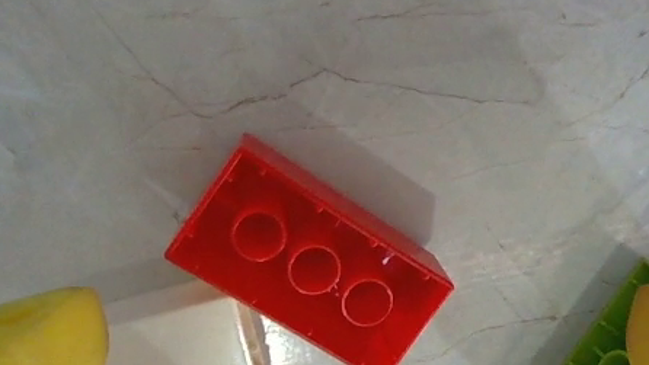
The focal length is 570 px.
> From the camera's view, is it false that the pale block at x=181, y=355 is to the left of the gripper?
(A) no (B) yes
A
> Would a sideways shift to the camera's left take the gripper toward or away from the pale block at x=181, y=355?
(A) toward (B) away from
A
